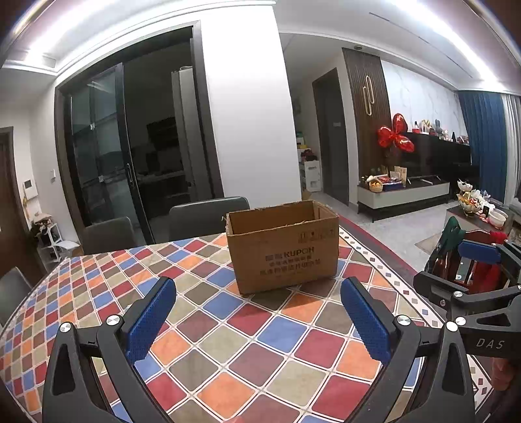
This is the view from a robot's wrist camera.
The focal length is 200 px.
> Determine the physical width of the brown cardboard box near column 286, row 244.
For the brown cardboard box near column 286, row 244, the width is 22.5 centimetres.
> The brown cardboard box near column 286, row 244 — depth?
The brown cardboard box near column 286, row 244 lies at roughly 38.7 centimetres from the camera.
